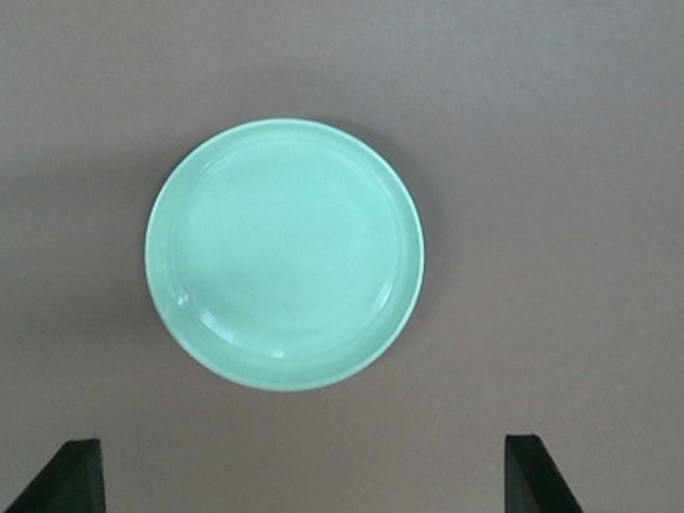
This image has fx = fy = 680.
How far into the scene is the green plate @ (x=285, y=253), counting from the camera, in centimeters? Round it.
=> 51 cm
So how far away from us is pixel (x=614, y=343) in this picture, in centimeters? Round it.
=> 53 cm
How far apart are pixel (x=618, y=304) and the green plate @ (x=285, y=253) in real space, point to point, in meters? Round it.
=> 0.26 m
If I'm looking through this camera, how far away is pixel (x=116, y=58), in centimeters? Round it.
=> 48 cm
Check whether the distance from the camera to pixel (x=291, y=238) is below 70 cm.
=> yes
